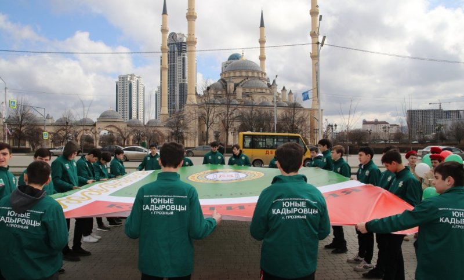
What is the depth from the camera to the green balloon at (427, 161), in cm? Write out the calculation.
Edge pixels: (428, 153), (430, 167)
Real size across the view ≈ 34.4 cm
Size in pixels = √((430 - 428)² + (167 - 153)²) = 14 px
Focal length ≈ 320 px
Depth = focal length × real size / size in pixels = 320 × 34.4 / 14 = 786.3 cm
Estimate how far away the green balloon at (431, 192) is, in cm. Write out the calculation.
Edge pixels: (422, 199), (438, 194)
Real size across the view ≈ 27.2 cm
Size in pixels = √((438 - 422)² + (199 - 194)²) = 17 px
Depth = focal length × real size / size in pixels = 320 × 27.2 / 17 = 512.0 cm
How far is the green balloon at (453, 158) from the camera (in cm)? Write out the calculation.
Edge pixels: (444, 158), (463, 161)
Real size across the view ≈ 37.6 cm
Size in pixels = √((463 - 444)² + (161 - 158)²) = 19 px
Depth = focal length × real size / size in pixels = 320 × 37.6 / 19 = 633.3 cm
